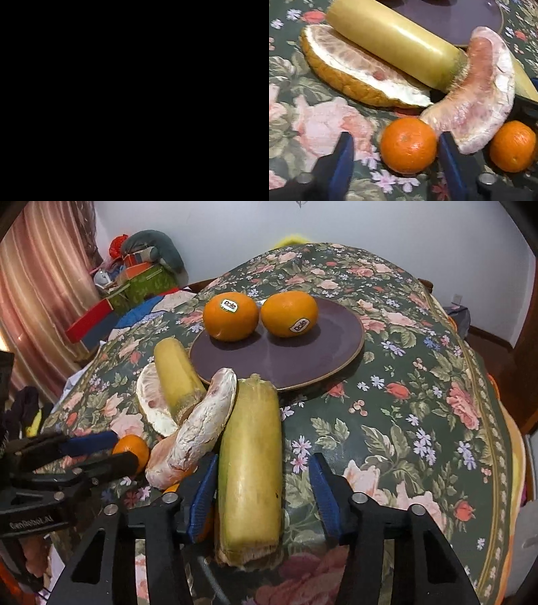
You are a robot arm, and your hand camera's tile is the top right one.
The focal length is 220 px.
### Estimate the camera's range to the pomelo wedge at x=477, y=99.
I'd say 13 cm.

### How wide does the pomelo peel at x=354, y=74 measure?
Just about 4 cm.

